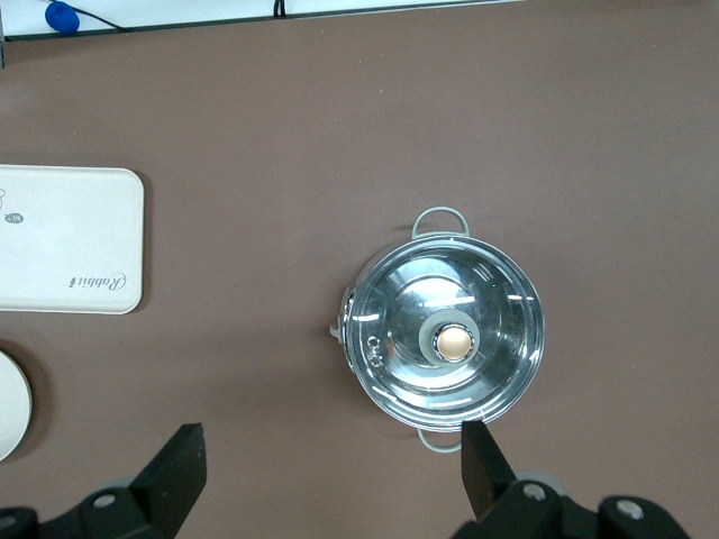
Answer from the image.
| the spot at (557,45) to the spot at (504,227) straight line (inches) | 11.3 |
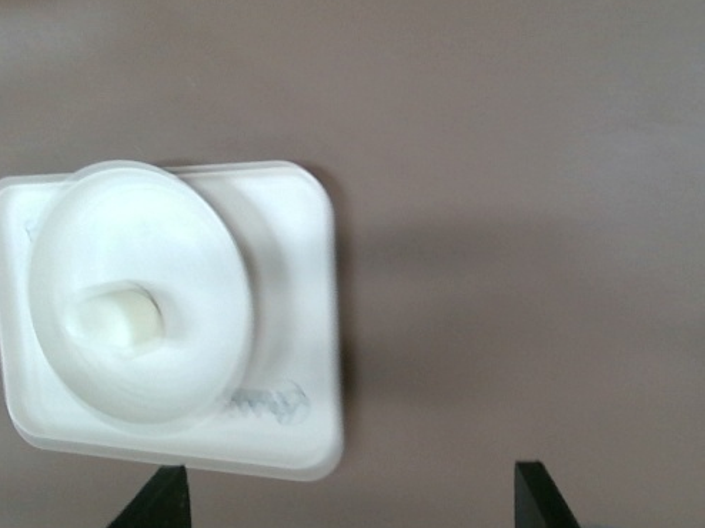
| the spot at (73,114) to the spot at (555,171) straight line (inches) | 14.2 |
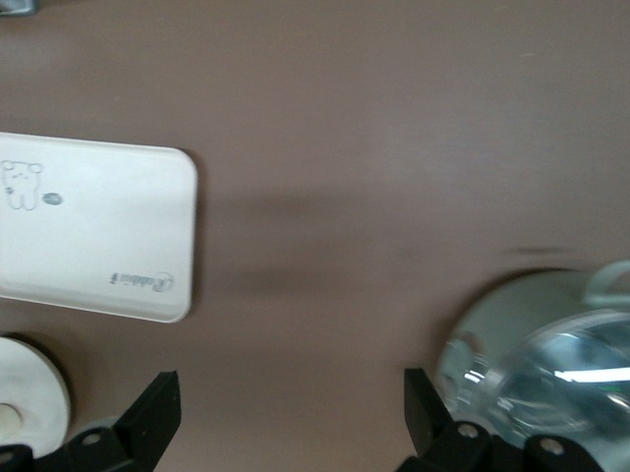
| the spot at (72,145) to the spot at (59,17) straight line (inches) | 6.0 |
